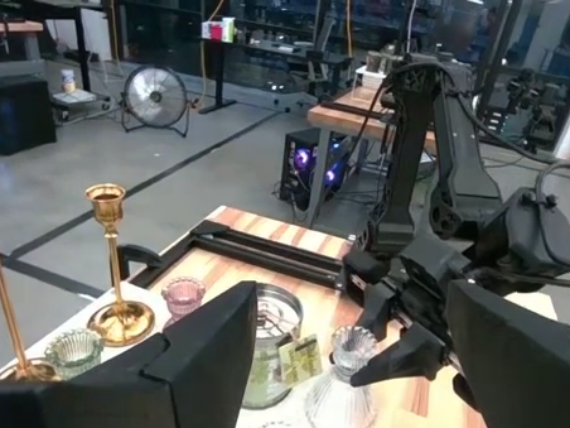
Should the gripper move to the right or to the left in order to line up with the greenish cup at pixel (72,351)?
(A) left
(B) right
(A) left
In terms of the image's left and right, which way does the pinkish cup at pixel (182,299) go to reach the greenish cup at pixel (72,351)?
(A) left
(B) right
(A) left
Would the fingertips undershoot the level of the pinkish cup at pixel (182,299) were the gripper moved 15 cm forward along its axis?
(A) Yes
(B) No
(A) Yes
